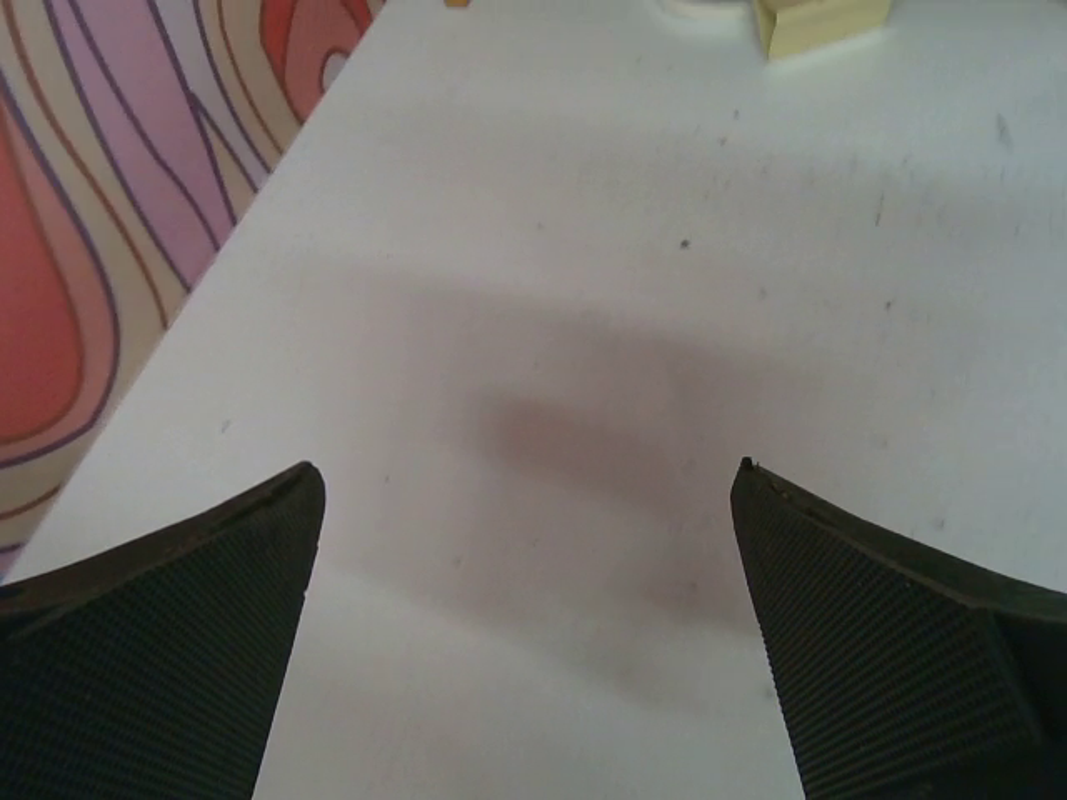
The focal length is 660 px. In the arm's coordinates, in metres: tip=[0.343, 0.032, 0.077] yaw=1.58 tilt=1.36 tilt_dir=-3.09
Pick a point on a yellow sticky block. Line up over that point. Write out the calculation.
Yellow sticky block: pixel (794, 25)
Spot straight below the gripper: (571, 553)
Gap right in the picture ≈ 0.103 m
Gap up in the picture ≈ 0.208 m
Picture right, in the arm's axes = (cos(yaw), sin(yaw)) = (cos(1.58), sin(1.58)) = (-0.009, 1.000)
Picture up, in the arm's axes = (-sin(yaw), cos(yaw)) = (-1.000, -0.009)
Move = gap right × picture right + gap up × picture up = 0.103 × (-0.009, 1.000) + 0.208 × (-1.000, -0.009) = (-0.209, 0.101) m
Goal = tip + move = (0.343, 0.032) + (-0.209, 0.101) = (0.134, 0.133) m
Distance to move = √((-0.209)² + 0.101²) = 0.232 m
Already lined up (within 0.02 m)? 0.232 ≥ 0.02, so no
